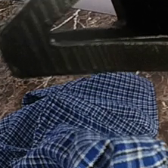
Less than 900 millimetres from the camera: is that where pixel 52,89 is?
Yes.
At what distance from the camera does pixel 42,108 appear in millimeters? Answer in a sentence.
The distance from the camera to pixel 42,108 is 316 millimetres.
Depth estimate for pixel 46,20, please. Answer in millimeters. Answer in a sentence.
In this image, the depth of pixel 46,20 is roughly 71 millimetres.
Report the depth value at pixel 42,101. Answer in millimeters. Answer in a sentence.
Relative to the camera, pixel 42,101 sits at a depth of 322 millimetres.
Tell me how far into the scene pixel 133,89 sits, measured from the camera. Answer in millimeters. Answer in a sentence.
The distance from the camera to pixel 133,89 comes out to 371 millimetres.
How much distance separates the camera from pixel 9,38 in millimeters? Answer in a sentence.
The picture puts pixel 9,38 at a depth of 72 millimetres.
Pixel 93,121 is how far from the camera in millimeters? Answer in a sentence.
Pixel 93,121 appears at a camera distance of 317 millimetres.
